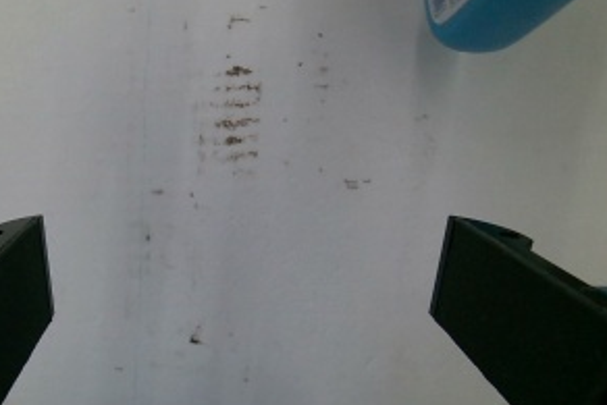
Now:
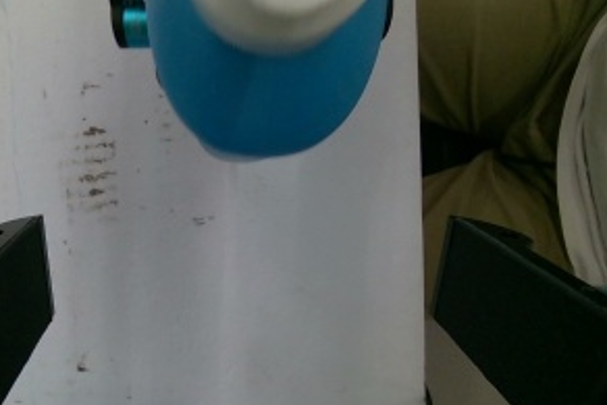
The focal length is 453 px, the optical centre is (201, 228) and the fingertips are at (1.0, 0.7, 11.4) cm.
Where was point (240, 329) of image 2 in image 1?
[388, 314]
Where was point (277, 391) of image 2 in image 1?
[426, 393]
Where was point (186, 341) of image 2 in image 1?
[320, 322]
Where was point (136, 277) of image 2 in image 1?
[269, 242]
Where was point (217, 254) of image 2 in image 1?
[369, 224]
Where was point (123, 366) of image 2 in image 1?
[243, 343]
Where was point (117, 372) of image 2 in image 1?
[235, 349]
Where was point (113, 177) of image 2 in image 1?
[255, 125]
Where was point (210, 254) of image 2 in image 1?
[362, 223]
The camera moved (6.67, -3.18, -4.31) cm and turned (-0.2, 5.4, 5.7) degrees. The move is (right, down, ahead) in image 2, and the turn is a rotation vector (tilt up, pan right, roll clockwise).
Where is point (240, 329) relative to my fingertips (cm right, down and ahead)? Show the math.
Match in image 1: (388, 314)
Lens distortion: small
Corrected for the turn = (388, 314) rotated by (0.2, -5.4, -5.7) degrees = (347, 293)
Shift in x = 347 − 240 = 107 px
Pixels from centre = 347 − 201 = 146 px
Depth = (focal length × move right − pixels from centre × move ahead) / shift = (453 × 6.67 − 146 × (-4.31)) / 107 = (3021.51 − (-629.26)) / 107 = 3650.77 / 107 = 34.1 cm
Right of the camera = (x − centre x) × depth / focal length = (240 − 201) × 34.1 / 453 = 2.9 cm
Down from the camera = (y − centre y) × depth / focal length = (329 − 228) × 34.1 / 453 = 7.6 cm
From the fingertips = (right, down, depth) − fingertips = (2.9, 7.6, 34.1) − (1.0, 0.7, 11.4) = (1.9, 6.9, 22.7) cm
Between the fingers? no
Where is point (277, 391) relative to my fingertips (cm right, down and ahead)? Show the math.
Match in image 1: (426, 393)
Lens distortion: small
Corrected for the turn = (426, 393) rotated by (0.2, -5.4, -5.7) degrees = (389, 364)
Shift in x = 389 − 277 = 112 px
Pixels from centre = 389 − 201 = 188 px
Depth = (focal length × move right − pixels from centre × move ahead) / shift = (453 × 6.67 − 188 × (-4.31)) / 112 = (3021.51 − (-810.28)) / 112 = 3831.79 / 112 = 34.2 cm
Right of the camera = (x − centre x) × depth / focal length = (277 − 201) × 34.2 / 453 = 5.7 cm
Down from the camera = (y − centre y) × depth / focal length = (391 − 228) × 34.2 / 453 = 12.3 cm
From the fingertips = (right, down, depth) − fingertips = (5.7, 12.3, 34.2) − (1.0, 0.7, 11.4) = (4.7, 11.6, 22.8) cm
Between the fingers? no
